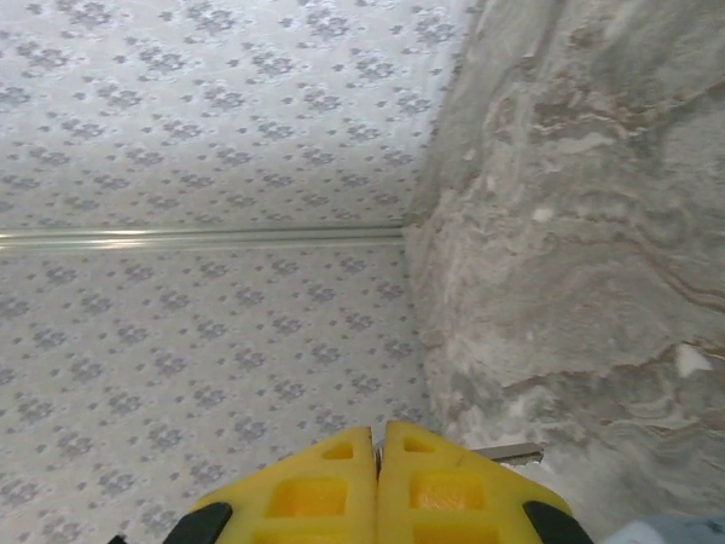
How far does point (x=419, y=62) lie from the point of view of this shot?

about 0.605 metres

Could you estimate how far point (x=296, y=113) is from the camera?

about 0.662 metres

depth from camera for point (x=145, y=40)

about 0.541 metres

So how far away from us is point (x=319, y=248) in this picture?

about 0.914 metres

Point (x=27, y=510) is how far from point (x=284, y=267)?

about 0.523 metres

